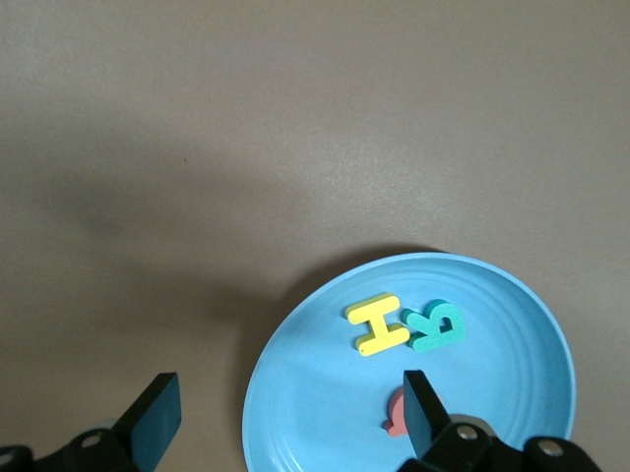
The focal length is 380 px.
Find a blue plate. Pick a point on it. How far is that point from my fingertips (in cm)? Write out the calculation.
Where the fingertips would meet: at (292, 376), depth ~ 16.4 cm
Blue plate: at (318, 395), depth ~ 22.6 cm
Ahead = object depth - fingertip depth = 22.6 - 16.4 = 6.2 cm
Right of the fingertips ~ 1.2 cm
Down from the fingertips ~ 3.5 cm
Straight-line distance = sqrt(ahead**2 + right**2 + down**2) = sqrt(6.2**2 + 1.2**2 + 3.5**2) = 7.2 cm
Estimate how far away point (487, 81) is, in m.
0.217
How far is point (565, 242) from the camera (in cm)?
23.7
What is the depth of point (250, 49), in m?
0.199
